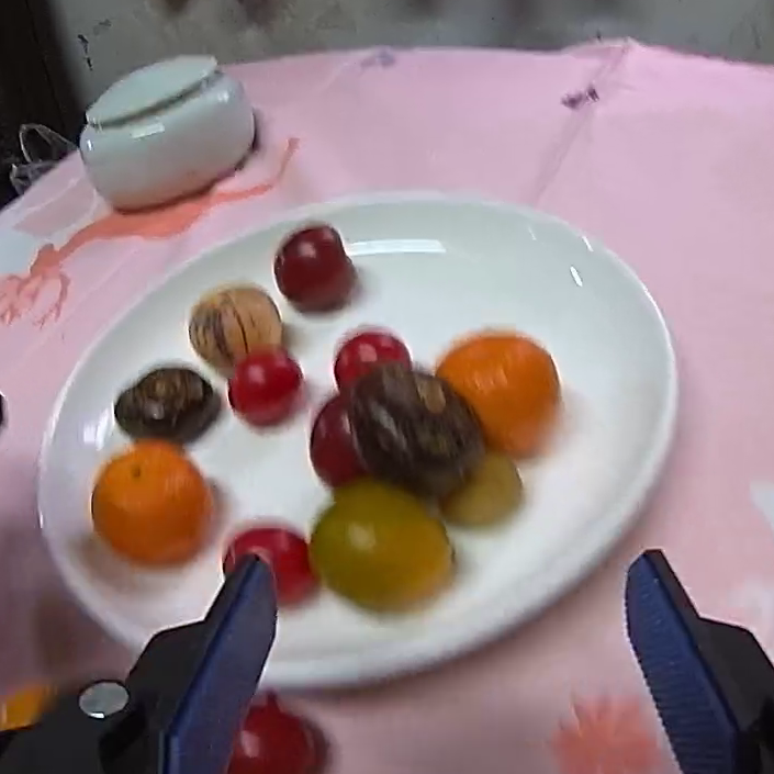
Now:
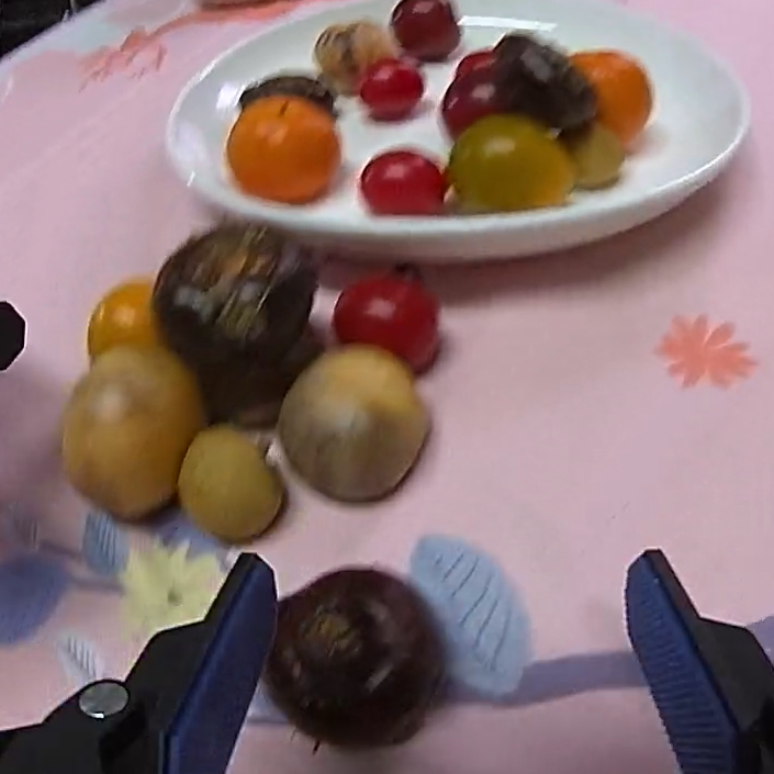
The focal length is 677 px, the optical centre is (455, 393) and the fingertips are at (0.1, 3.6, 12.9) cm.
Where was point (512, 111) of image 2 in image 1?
[376, 477]
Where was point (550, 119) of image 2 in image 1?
[415, 490]
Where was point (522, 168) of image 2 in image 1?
[385, 565]
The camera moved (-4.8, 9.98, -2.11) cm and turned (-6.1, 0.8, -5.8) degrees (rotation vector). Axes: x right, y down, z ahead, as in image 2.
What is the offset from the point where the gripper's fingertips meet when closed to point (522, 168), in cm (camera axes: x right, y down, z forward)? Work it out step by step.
In image 1: (385, 565)
Lens distortion: small
With the camera's turn undone = (385, 565) rotated by (6.1, -0.8, 5.8) degrees = (364, 482)
Shift in y = 482 - 168 = 314 px
Pixels from centre = 482 - 393 = 89 px
Depth = (focal length × move down - pixels from centre × move ahead) / shift = (677 × 9.98 - 89 × (-2.11)) / 314 = (6756.46 - (-187.79)) / 314 = 6944.25 / 314 = 22.1 cm
Right of the camera ≈ 2.3 cm
Down from the camera ≈ -7.7 cm
Offset = (right, down, depth) - fingertips = (2.3, -7.7, 22.1) - (0.1, 3.6, 12.9) = (2.2, -11.3, 9.2) cm
Between the fingers? no
